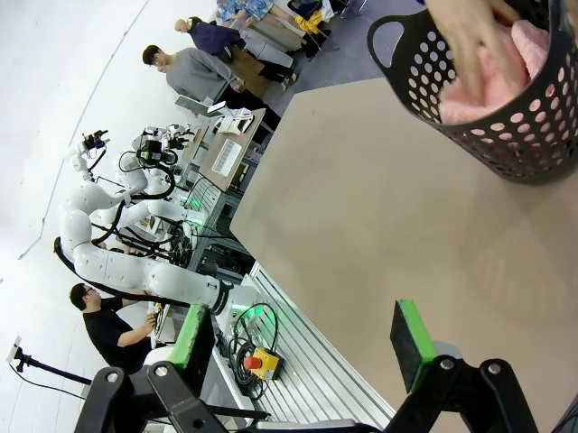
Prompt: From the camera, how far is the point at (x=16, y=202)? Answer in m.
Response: 3.077

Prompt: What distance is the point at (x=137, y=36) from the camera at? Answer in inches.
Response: 124.2

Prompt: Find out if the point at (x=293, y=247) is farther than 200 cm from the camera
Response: no

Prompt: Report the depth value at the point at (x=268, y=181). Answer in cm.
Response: 111.0

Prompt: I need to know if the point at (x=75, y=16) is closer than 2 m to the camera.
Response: no

